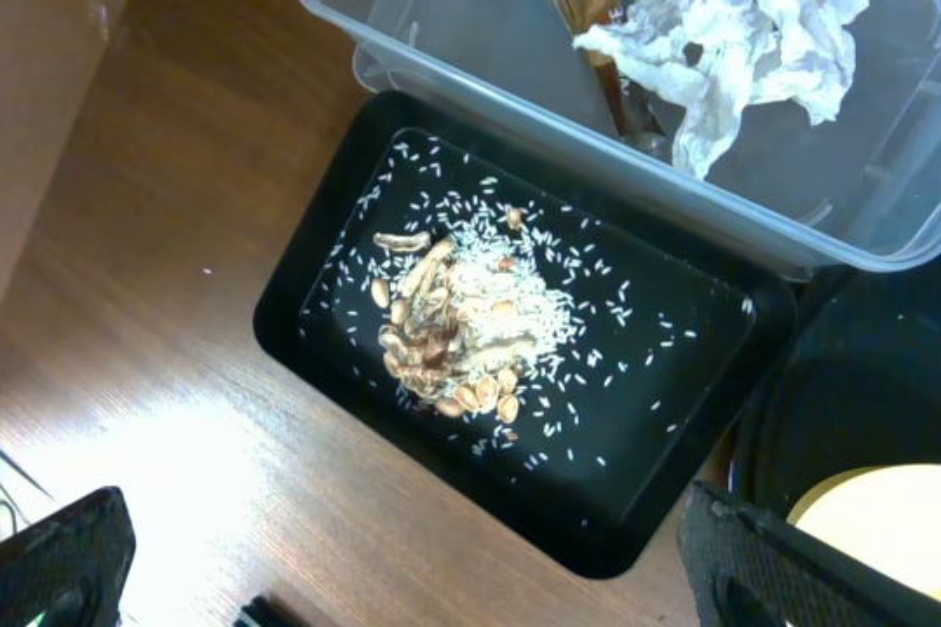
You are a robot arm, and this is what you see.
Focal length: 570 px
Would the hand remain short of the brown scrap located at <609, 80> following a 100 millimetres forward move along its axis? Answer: Yes
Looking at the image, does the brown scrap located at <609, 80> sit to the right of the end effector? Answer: Yes
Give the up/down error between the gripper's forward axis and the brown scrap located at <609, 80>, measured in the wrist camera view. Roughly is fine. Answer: 51 millimetres up relative to the gripper axis.
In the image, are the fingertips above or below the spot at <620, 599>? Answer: The fingertips appear above the spot at <620, 599> in the image.
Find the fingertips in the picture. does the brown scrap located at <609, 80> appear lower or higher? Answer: In the picture, the brown scrap located at <609, 80> appears higher than the fingertips.
